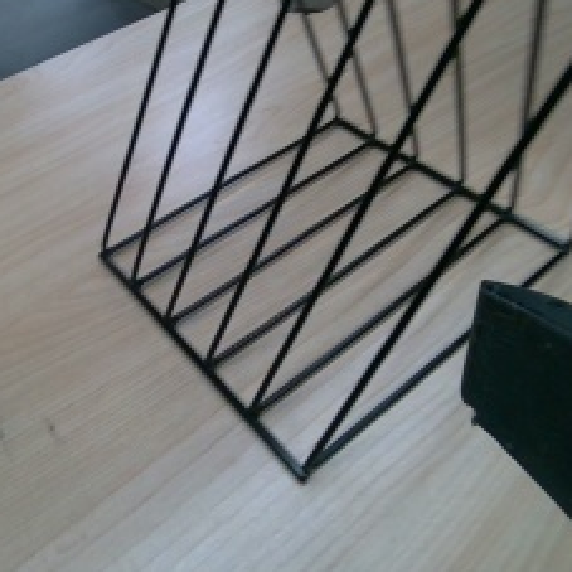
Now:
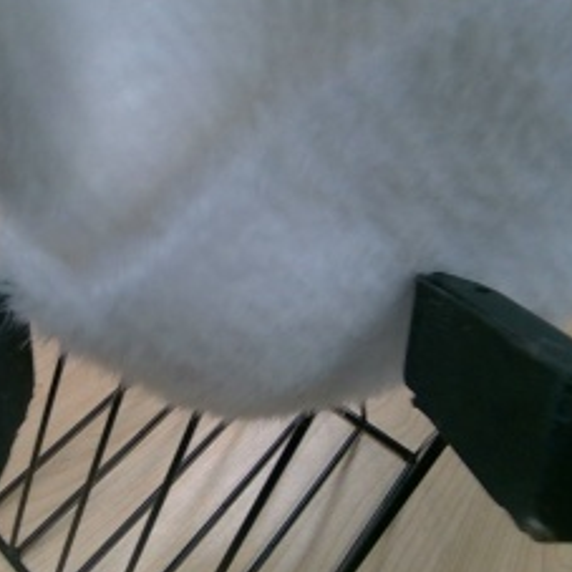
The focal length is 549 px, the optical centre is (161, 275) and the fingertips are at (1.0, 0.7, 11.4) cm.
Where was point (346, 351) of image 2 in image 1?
out of view
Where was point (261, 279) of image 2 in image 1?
out of view
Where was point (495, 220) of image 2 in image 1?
out of view
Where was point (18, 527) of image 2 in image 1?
[138, 268]
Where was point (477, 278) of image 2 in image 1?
out of view
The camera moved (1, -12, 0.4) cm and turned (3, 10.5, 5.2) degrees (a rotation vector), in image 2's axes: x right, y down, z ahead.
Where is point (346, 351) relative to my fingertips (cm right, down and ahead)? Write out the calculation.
In image 1: out of view, so can't triangulate
Estimated depth: about 10.9 cm
Right of the camera = (x - centre x) * depth / focal length = (346 - 161) * 10.9 / 549 = 3.7 cm
Down from the camera = (y - centre y) * depth / focal length = (351 - 275) * 10.9 / 549 = 1.5 cm
From the fingertips = (right, down, depth) - fingertips = (3.7, 1.5, 10.9) - (1.0, 0.7, 11.4) = (2.7, 0.8, -0.5) cm
Between the fingers? maybe
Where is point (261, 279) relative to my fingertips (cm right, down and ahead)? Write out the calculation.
In image 1: out of view, so can't triangulate
Estimated depth: about 9.4 cm
Right of the camera = (x - centre x) * depth / focal length = (261 - 161) * 9.4 / 549 = 1.7 cm
Down from the camera = (y - centre y) * depth / focal length = (279 - 275) * 9.4 / 549 = 0.1 cm
From the fingertips = (right, down, depth) - fingertips = (1.7, 0.1, 9.4) - (1.0, 0.7, 11.4) = (0.7, -0.6, -2.0) cm
Between the fingers? maybe
